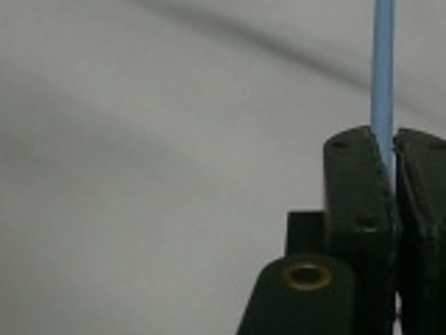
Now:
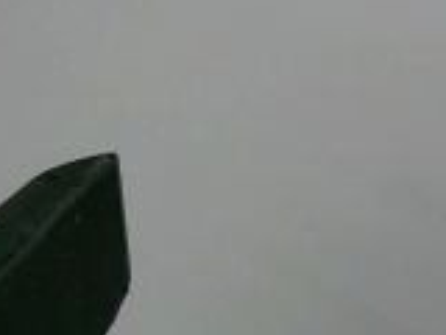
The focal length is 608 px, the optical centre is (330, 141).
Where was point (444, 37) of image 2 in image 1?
out of view
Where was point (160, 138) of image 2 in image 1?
out of view
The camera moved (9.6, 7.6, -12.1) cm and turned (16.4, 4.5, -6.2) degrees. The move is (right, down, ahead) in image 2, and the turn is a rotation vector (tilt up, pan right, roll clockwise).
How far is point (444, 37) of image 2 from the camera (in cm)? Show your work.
In image 1: out of view, so can't triangulate
Depth by eye ≈ 33.3 cm
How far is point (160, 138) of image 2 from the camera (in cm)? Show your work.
In image 1: out of view, so can't triangulate
Depth by eye ≈ 27.6 cm
